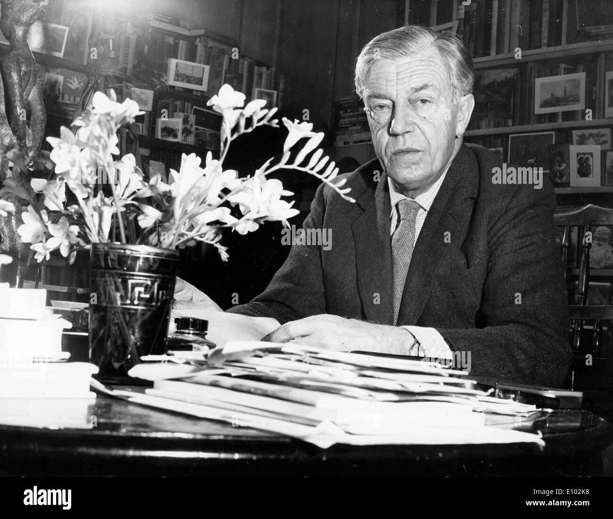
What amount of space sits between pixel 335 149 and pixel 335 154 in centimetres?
3

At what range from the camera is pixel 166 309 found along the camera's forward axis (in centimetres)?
73

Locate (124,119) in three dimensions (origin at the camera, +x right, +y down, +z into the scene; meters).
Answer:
(-0.20, -0.16, 0.73)

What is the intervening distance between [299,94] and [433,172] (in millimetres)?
2046

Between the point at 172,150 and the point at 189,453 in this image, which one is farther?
the point at 172,150

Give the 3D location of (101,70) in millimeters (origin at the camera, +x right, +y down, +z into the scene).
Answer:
(-920, -847, 2943)

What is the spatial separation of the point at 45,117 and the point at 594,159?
2.07 meters

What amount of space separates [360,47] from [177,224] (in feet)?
8.96

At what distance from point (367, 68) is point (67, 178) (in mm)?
971

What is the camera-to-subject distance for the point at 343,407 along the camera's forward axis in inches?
19.0

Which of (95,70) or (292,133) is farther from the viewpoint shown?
(95,70)

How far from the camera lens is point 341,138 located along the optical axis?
3.29m

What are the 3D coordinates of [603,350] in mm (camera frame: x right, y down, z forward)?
(1004, 307, 2213)

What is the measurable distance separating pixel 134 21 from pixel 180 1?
0.30m

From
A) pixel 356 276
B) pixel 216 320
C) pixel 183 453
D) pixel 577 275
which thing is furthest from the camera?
pixel 577 275

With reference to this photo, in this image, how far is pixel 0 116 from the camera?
1.53m

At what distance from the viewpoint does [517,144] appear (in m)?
2.74

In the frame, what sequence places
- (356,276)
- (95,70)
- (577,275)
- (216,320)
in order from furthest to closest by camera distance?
(95,70)
(577,275)
(356,276)
(216,320)

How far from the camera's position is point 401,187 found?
5.08 feet

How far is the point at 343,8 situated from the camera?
3.32 meters

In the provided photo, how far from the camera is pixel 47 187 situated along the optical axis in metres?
0.77

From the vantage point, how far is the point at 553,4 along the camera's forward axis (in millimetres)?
2549
